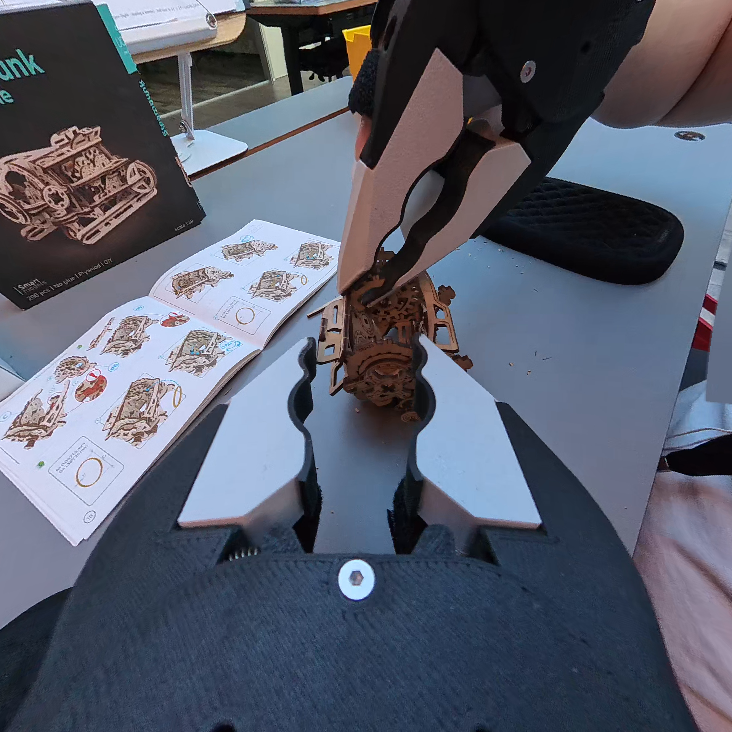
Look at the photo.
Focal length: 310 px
How far into the scene is the black kit box near 79,158, counting from the camera? (in m) Answer: about 0.260 metres
Checking: how far is the grey table near 574,356 from my camera right now? (in m) Answer: about 0.223 metres
Compare the depth of the point at 576,512 and the brown wooden gear model near 380,356. Which is farther? Answer: the brown wooden gear model near 380,356
What is the depth value of the point at 14,156? (in m) Answer: about 0.234 metres
Which is closest to the camera between the point at 328,375 and the point at 551,77? Answer: the point at 551,77
Tell me the distance from the camera to the open instruction booklet near 158,356. (in m) Answer: about 0.232 metres
Need the farther of the point at 403,541 and the point at 67,397 from the camera. Answer: the point at 67,397
